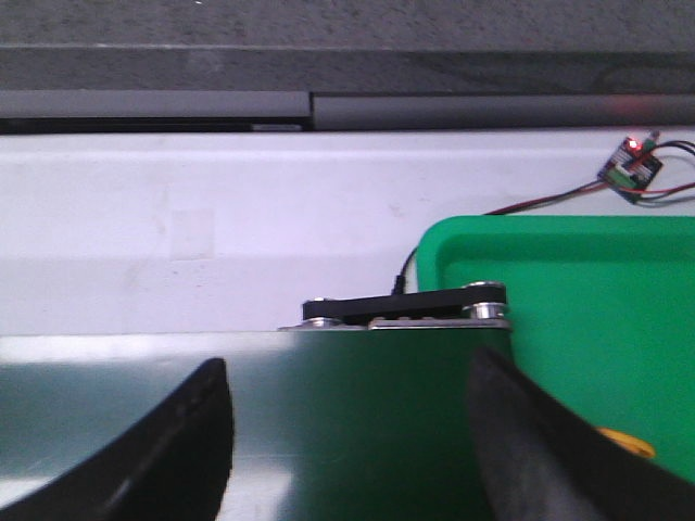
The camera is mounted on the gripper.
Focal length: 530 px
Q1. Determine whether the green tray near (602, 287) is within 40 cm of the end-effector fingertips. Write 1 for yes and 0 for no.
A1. 1

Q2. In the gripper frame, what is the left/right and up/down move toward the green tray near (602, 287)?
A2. right by 17.5 cm, down by 8.6 cm

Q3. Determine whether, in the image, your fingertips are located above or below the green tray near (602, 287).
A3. below

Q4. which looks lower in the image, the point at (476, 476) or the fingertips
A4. the point at (476, 476)

